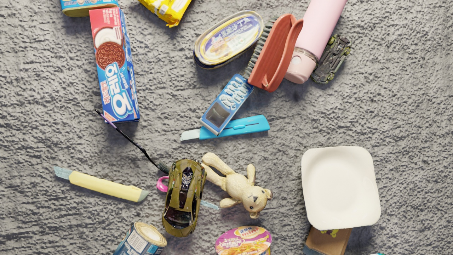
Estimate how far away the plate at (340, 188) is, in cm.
66.5
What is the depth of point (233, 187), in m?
0.60
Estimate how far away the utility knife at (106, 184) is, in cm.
62.5
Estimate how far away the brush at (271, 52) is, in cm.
60.7
